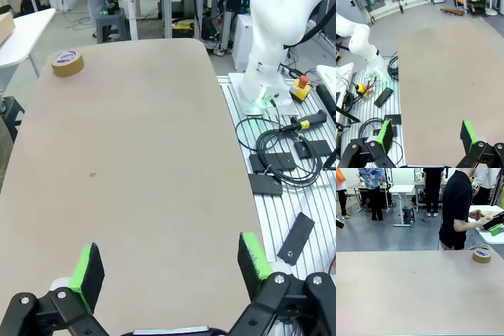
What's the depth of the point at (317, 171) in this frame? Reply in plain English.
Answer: Maybe 71.4 centimeters.
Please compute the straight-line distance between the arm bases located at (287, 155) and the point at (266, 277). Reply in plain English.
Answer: Estimated: 76.9 centimeters.
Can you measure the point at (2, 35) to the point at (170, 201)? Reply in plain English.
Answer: About 121.2 centimeters apart.
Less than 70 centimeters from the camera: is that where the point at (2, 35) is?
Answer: No.
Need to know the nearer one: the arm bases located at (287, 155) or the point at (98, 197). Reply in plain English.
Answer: Closer: the point at (98, 197)
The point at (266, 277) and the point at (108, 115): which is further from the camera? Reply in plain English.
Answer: The point at (108, 115) is further away.
